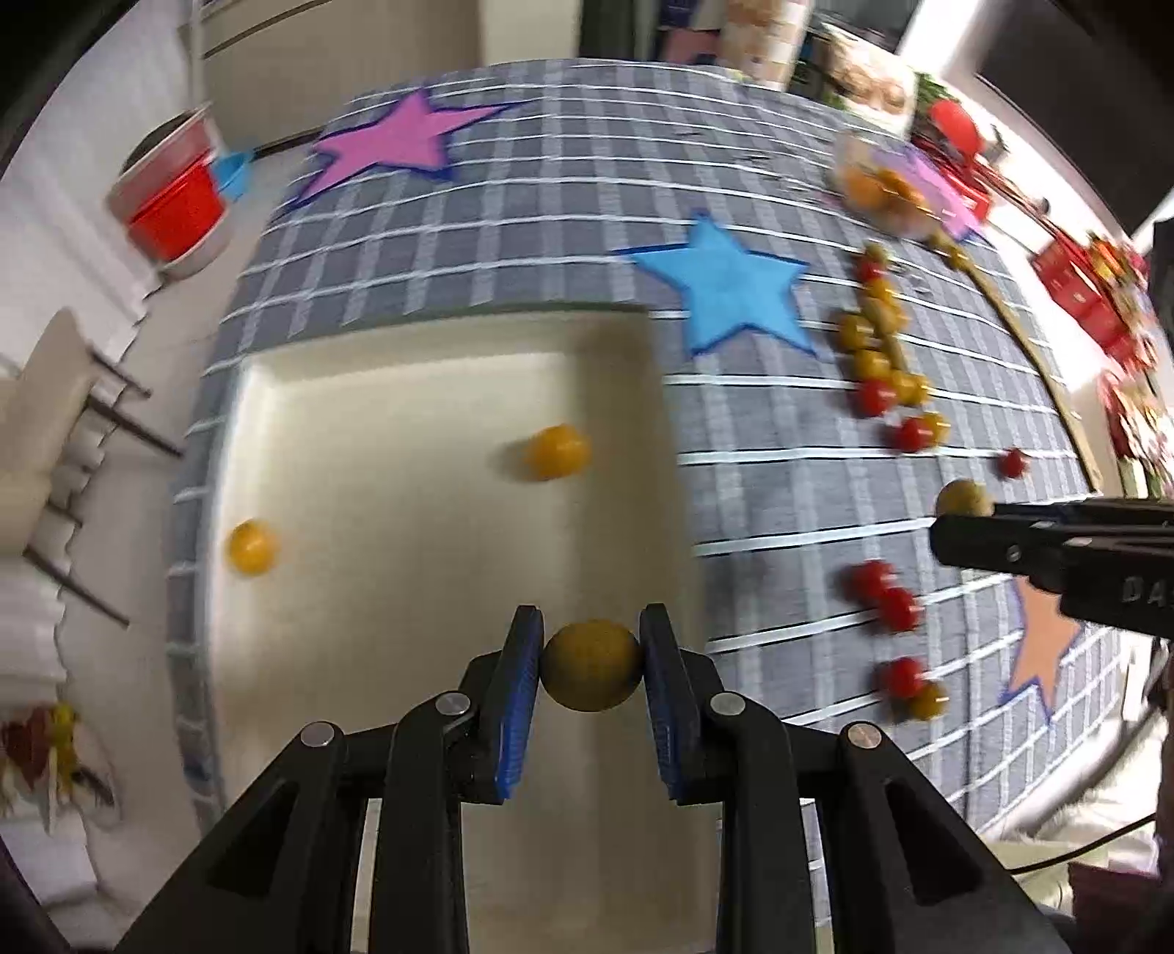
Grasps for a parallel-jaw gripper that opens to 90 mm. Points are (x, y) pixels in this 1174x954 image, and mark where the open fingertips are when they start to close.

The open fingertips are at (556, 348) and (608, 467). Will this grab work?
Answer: No

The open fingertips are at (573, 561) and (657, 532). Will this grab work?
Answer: No

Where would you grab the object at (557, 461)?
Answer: [[509, 459], [608, 460]]

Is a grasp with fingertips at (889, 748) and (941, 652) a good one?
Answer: Yes

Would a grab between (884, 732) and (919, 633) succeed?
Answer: Yes

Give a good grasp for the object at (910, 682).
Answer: [[889, 722], [928, 659]]

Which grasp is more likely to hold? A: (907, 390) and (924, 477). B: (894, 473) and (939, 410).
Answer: B

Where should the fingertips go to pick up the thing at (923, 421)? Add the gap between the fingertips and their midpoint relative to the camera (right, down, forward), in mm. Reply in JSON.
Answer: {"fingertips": [[876, 450], [952, 426]], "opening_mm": 86, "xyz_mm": [199, -39, 221]}

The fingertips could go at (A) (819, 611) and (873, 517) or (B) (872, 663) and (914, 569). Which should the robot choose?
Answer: B

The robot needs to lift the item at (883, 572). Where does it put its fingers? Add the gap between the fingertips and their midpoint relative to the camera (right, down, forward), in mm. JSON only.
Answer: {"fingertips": [[853, 641], [917, 570]], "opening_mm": 60, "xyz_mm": [150, 52, 189]}

